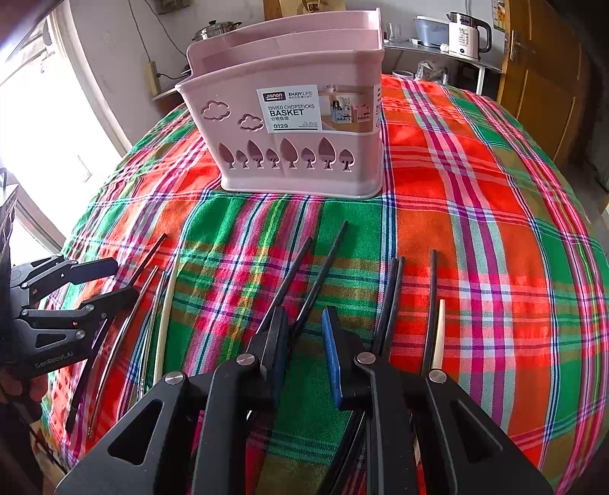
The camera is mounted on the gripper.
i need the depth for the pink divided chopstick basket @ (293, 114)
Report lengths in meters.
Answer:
0.129 m from the camera.
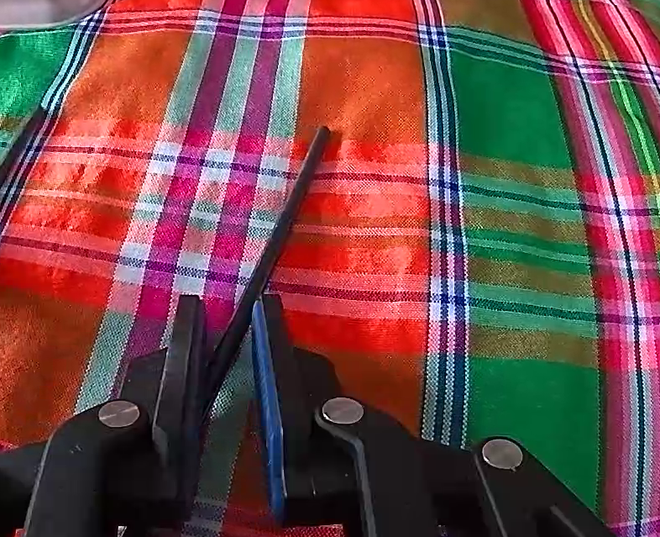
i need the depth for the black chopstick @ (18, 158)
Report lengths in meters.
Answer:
0.150 m from the camera.
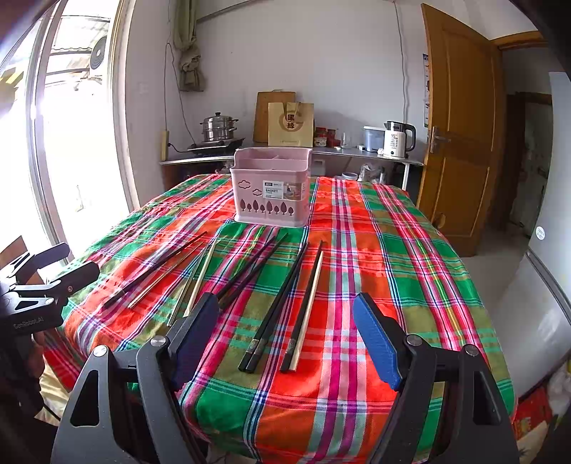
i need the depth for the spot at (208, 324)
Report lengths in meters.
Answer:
0.093 m from the camera.
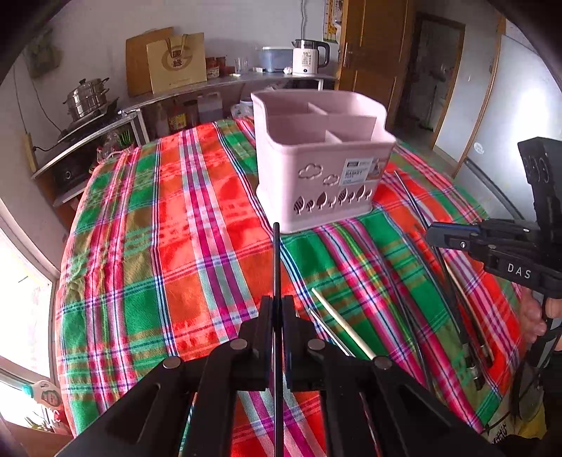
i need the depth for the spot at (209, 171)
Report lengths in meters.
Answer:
0.324 m from the camera.
